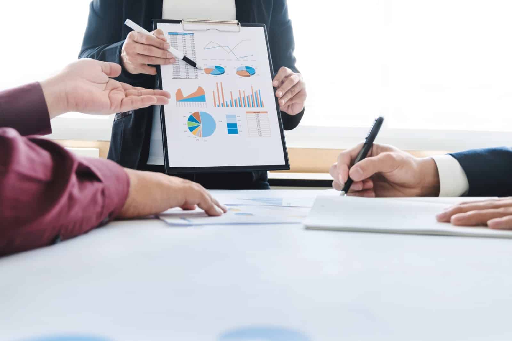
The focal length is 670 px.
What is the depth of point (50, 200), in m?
0.738
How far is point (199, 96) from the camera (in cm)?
128.4
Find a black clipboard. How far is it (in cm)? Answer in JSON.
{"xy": [221, 167], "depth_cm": 123.1}
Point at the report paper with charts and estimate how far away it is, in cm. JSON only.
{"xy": [220, 102], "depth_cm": 128.7}
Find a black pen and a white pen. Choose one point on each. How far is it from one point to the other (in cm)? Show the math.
Black pen: pixel (364, 150), depth ~ 114.5 cm
White pen: pixel (169, 49), depth ~ 127.9 cm
Offset across the image ~ 39.9 cm
Depth offset = 127.9 - 114.5 = 13.4 cm
Straight-line distance = sqrt(offset across the image**2 + depth offset**2) = sqrt(39.9**2 + 13.4**2) = 42.1 cm
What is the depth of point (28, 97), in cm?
96.0
